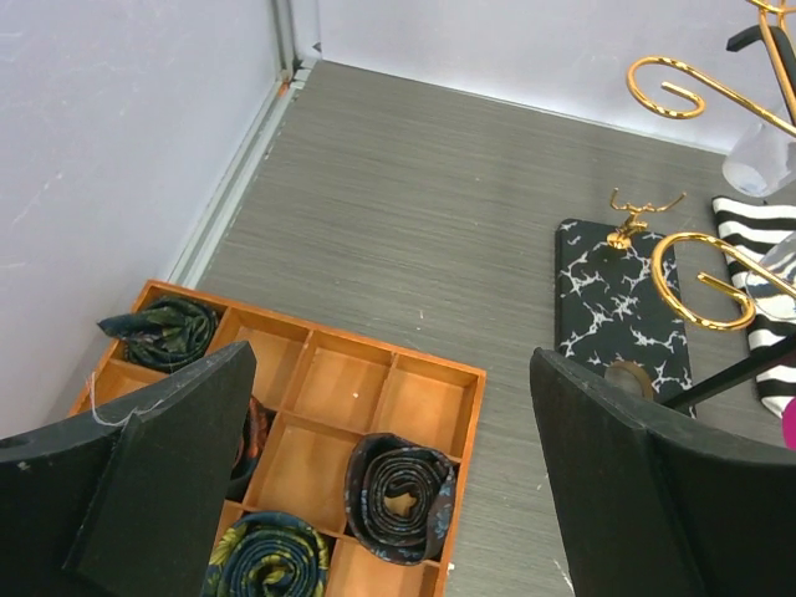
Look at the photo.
[request] Does moving the gold scroll hook at column 687, row 314 to the image centre require increasing its x-coordinate?
[reply] no
[request] If the gold scroll hook at column 687, row 314 were moved to the opposite side of the gripper, would it then be to the left of the gripper from the camera's view?
[reply] yes
